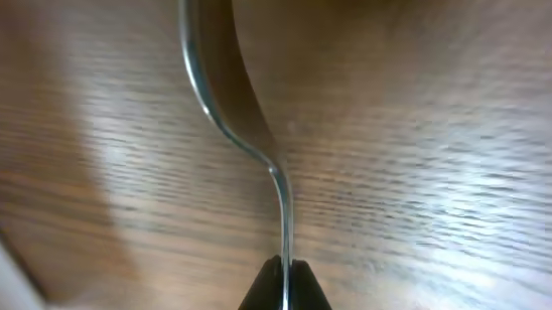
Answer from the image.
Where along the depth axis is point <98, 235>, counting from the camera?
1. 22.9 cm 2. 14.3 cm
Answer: 2.
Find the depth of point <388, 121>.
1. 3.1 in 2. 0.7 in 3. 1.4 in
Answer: 1.
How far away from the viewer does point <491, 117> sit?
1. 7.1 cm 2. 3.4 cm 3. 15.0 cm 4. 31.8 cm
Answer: 1.
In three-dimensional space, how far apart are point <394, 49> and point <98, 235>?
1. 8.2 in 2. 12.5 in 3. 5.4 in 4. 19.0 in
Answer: 3.
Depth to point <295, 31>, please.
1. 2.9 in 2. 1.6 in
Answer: 1.
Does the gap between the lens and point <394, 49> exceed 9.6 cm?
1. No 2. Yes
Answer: 1.
